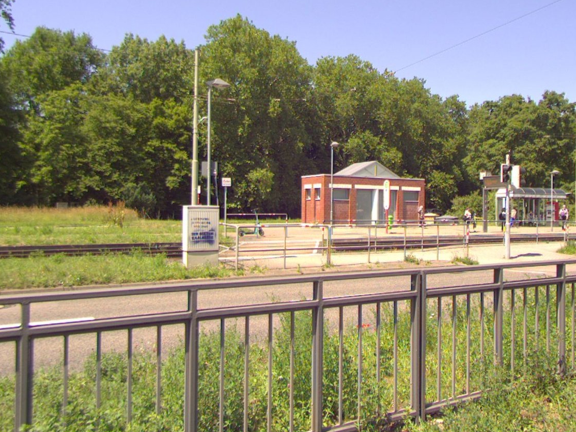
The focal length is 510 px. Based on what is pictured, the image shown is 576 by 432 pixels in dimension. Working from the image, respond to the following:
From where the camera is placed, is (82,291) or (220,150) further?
(220,150)

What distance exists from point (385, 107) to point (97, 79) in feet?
118

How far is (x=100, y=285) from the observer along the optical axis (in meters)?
10.0

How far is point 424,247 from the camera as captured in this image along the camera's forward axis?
670 inches

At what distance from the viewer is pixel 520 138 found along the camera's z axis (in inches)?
2344

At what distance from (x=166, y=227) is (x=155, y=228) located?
0.53 meters

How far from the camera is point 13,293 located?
929 centimetres

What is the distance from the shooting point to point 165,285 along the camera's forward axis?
33.8ft

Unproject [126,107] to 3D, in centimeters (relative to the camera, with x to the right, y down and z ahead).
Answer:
(-1621, -1060, 5217)

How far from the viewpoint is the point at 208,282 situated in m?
10.7

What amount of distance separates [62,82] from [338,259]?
201 feet

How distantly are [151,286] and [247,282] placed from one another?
1929 millimetres

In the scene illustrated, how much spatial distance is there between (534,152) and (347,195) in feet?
161

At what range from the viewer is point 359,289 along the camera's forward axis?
370 inches

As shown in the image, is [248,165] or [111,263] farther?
[248,165]

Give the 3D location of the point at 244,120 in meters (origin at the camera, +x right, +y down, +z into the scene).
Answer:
(-4.53, -9.51, 52.97)

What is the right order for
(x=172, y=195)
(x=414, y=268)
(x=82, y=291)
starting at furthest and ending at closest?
(x=172, y=195) → (x=414, y=268) → (x=82, y=291)

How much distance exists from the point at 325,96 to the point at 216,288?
58.6 meters

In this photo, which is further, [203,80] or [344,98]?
[344,98]

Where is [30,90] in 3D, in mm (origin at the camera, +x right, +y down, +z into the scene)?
(-31150, -14681, 63292)

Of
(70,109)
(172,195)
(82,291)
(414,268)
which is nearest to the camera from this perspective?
(82,291)

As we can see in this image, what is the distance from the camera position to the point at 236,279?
36.8ft

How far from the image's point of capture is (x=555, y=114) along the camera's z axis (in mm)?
57796
